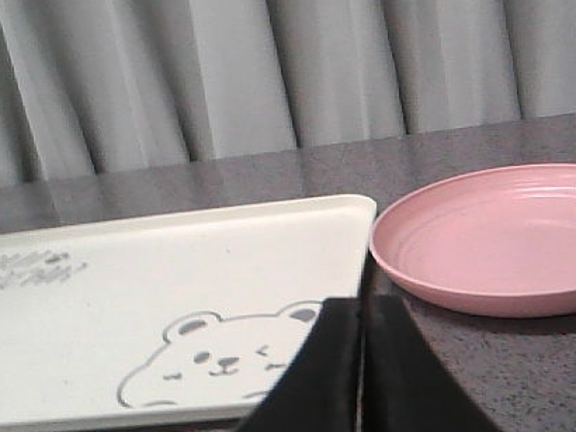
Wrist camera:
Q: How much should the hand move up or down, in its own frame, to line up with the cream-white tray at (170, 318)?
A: 17.3 centimetres down
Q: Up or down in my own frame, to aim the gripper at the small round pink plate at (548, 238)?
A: Down
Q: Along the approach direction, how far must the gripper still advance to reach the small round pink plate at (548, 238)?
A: 31.0 centimetres
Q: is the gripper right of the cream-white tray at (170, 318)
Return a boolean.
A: True
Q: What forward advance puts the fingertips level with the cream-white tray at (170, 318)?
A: 27.9 centimetres
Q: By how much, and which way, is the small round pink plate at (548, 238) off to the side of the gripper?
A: 12.5 centimetres to the right
